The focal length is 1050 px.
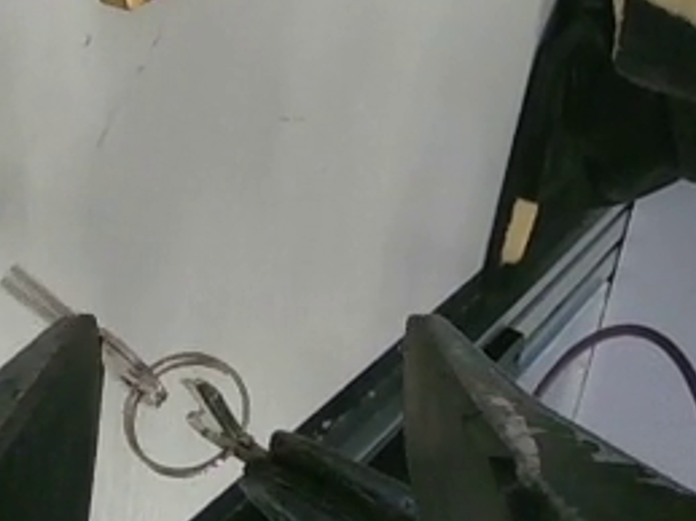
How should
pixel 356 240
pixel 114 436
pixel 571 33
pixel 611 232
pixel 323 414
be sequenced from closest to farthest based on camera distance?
1. pixel 114 436
2. pixel 356 240
3. pixel 323 414
4. pixel 571 33
5. pixel 611 232

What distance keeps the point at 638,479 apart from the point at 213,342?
0.757 feet

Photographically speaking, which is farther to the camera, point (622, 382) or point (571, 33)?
point (622, 382)

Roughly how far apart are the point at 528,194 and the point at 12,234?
32.6 cm

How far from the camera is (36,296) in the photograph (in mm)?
234

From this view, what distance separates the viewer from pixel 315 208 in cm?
34.0

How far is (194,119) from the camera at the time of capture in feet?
0.865

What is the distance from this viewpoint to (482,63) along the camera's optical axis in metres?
0.421

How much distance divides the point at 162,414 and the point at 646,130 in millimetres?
293

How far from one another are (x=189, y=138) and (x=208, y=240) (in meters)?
0.036

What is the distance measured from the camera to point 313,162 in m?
0.328

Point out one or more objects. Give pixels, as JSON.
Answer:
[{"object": "split ring", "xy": [173, 412]}, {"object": "small silver key", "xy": [52, 304]}]

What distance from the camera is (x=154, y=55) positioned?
0.787 feet

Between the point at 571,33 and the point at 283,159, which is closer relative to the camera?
the point at 283,159

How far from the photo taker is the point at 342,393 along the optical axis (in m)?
0.417

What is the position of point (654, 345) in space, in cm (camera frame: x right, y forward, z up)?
(22.2, 79.1, -6.1)

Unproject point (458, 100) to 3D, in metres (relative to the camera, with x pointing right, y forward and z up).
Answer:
(0.043, 0.415, 0.063)

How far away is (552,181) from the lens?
53.5 cm
